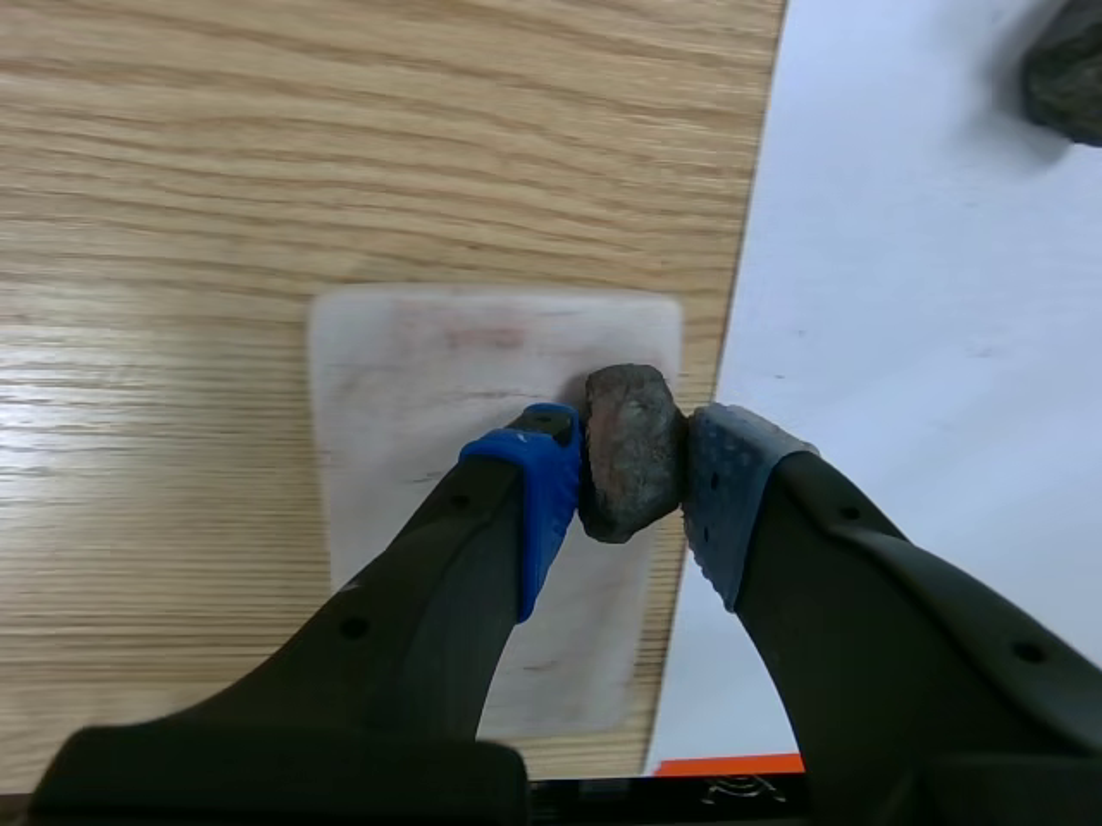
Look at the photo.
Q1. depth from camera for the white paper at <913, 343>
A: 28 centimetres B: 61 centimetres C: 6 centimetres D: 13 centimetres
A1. D

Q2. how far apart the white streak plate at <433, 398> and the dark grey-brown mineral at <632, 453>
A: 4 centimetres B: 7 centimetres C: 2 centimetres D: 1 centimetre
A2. A

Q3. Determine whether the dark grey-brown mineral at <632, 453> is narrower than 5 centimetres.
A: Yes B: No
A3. A

